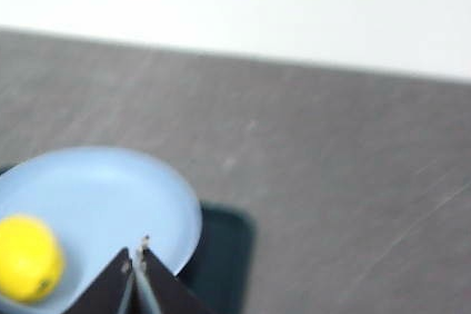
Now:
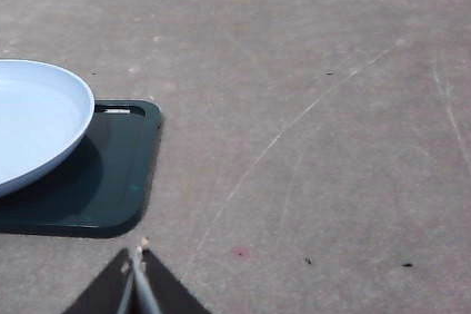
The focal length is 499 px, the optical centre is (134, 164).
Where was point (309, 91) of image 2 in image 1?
[398, 219]
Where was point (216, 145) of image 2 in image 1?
[305, 272]
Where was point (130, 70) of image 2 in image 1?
[226, 163]
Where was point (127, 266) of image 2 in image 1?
on the gripper
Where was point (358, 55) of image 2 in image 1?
[450, 178]
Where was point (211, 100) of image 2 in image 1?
[302, 214]
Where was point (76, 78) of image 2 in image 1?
[182, 186]
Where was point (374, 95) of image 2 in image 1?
[463, 234]
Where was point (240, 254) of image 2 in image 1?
out of view
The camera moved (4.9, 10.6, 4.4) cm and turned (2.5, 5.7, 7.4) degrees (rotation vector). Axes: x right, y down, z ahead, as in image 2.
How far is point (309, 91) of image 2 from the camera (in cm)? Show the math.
Same point in image 1: (398, 219)
Lens distortion: small
With the camera's turn undone = (398, 219) rotated by (-2.5, -5.7, -7.4) degrees = (344, 208)
Parallax in y = 208 - 91 = 117 px
Pixels from centre = 208 - 164 = 44 px
Depth = (focal length * move down - pixels from centre * move ahead) / parallax = (499 * 10.6 - 44 * 4.4) / 117 = (5289.4 - 193.6) / 117 = 5095.8 / 117 = 43.6 cm
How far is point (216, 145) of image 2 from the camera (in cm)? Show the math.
Same point in image 1: (305, 272)
Lens distortion: small
With the camera's turn undone = (305, 272) rotated by (-2.5, -5.7, -7.4) degrees = (266, 272)
Parallax in y = 272 - 145 = 127 px
Pixels from centre = 272 - 164 = 108 px
Depth = (focal length * move down - pixels from centre * move ahead) / parallax = (499 * 10.6 - 108 * 4.4) / 127 = (5289.4 - 475.2) / 127 = 4814.2 / 127 = 37.9 cm
